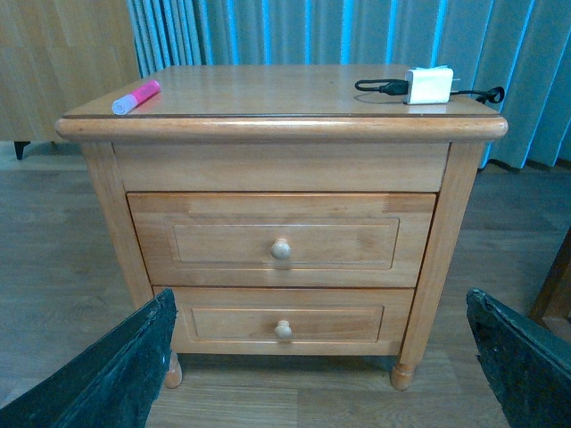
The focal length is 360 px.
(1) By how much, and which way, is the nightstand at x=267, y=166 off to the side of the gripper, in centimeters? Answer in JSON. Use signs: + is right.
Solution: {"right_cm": -3.1}
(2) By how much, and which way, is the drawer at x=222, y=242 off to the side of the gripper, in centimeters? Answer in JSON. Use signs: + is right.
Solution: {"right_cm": -9.1}
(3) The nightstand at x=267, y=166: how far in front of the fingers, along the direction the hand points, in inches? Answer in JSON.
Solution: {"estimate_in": 12.0}
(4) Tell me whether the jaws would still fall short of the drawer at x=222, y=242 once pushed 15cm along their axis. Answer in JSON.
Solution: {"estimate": true}
